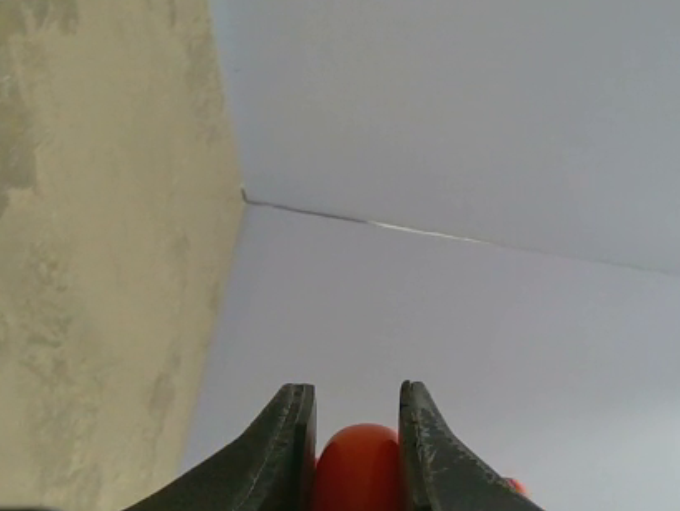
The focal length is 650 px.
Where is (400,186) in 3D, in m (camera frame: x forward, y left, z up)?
(0.831, -0.079, 0.088)

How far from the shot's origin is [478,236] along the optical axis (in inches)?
35.76

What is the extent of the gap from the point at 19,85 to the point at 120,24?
117mm

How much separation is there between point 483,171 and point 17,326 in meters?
0.566

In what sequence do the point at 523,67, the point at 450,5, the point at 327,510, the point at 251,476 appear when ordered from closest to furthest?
the point at 251,476, the point at 327,510, the point at 450,5, the point at 523,67

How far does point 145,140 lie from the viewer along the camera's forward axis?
47.4cm

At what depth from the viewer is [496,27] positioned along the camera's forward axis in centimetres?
57.5

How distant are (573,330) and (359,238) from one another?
325 mm

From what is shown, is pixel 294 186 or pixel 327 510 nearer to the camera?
pixel 327 510

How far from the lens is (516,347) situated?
2.794 ft

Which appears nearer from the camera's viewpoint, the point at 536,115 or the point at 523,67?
the point at 523,67

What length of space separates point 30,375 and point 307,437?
0.977ft

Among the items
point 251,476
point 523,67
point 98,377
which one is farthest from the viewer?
point 523,67

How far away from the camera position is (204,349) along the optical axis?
77.4 cm

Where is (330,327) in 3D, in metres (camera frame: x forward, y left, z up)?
(0.852, 0.011, -0.095)

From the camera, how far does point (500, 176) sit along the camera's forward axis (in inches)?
30.42

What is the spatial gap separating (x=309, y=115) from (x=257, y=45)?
108 millimetres

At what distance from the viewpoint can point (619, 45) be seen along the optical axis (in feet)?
1.859

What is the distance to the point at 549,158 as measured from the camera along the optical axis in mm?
727

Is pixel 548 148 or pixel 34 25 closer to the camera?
pixel 34 25

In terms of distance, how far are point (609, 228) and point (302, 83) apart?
44.6cm

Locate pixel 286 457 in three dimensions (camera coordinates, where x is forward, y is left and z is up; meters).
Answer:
(0.098, 0.008, -0.031)

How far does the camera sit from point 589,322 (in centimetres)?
87.3
